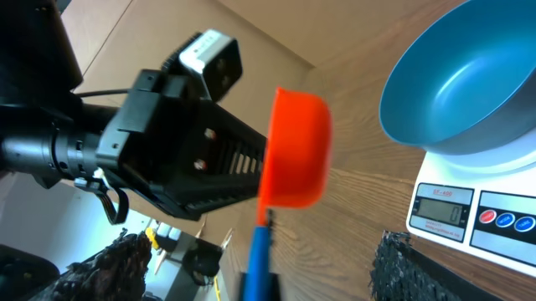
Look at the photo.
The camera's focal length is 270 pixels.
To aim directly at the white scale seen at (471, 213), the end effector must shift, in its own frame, down.
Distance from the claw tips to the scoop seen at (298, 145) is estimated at 45mm.
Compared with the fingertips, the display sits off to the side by 192mm to the right.
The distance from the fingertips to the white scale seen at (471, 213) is 269mm.
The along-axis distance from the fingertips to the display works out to 168mm.
